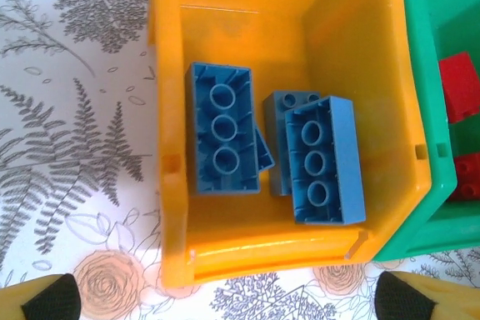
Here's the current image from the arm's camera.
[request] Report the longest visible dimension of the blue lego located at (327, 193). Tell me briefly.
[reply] My estimate is 6.3 cm.
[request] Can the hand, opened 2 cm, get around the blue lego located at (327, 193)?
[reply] no
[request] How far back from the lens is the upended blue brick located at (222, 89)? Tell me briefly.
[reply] Estimated at 16.2 cm.
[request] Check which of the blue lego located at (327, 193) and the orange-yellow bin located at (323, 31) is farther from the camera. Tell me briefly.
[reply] The orange-yellow bin is the farther one.
